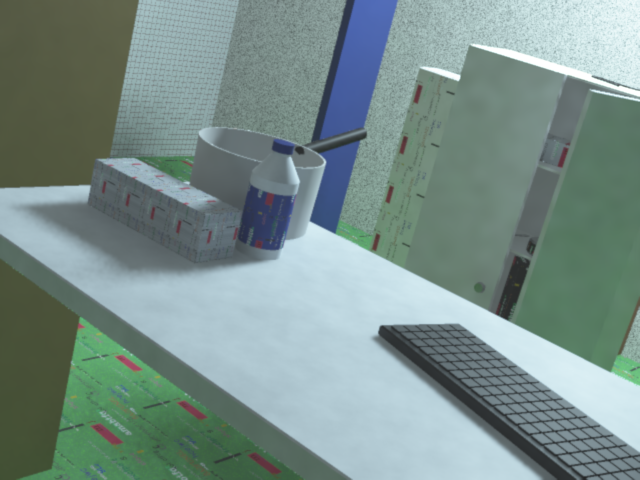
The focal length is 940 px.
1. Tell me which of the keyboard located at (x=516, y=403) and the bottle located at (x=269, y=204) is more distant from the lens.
The bottle
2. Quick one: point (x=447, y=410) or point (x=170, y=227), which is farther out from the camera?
Point (x=170, y=227)
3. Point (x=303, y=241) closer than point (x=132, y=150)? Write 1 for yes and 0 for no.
1
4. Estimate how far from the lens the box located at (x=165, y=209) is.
4 ft
